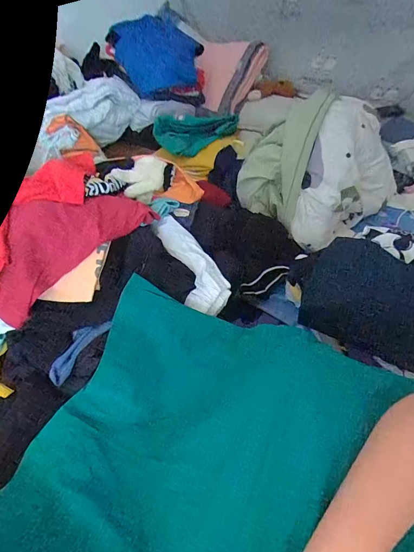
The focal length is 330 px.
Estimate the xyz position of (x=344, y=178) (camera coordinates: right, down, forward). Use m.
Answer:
(0.329, -0.234, 0.802)

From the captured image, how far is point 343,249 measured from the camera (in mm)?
628

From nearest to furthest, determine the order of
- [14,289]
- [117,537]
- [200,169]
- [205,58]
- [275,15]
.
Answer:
[117,537], [14,289], [200,169], [205,58], [275,15]

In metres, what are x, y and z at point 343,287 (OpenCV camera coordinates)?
(0.255, 0.022, 0.626)

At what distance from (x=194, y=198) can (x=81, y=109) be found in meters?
0.778

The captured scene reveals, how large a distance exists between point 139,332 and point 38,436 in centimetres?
19.9

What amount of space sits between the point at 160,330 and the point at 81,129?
2.906 ft

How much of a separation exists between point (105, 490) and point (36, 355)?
0.248 meters

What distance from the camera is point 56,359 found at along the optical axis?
54.6cm

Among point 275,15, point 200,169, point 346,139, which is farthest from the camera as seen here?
point 275,15

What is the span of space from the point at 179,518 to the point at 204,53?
4.779 feet

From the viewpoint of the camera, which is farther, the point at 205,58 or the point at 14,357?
the point at 205,58

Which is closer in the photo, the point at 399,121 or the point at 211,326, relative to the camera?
the point at 211,326

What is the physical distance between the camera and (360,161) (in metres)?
0.826

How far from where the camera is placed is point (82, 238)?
55.8 cm

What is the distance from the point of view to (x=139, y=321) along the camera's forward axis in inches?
20.70

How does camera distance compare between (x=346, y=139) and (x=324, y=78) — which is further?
(x=324, y=78)

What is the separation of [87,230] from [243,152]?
28.39 inches

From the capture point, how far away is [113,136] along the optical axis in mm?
1289

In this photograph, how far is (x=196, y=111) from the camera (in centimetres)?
142.1

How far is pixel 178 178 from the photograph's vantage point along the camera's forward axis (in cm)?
69.8

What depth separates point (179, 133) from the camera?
1.140 meters

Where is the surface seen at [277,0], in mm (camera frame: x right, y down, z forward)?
(294, -1145, 1391)
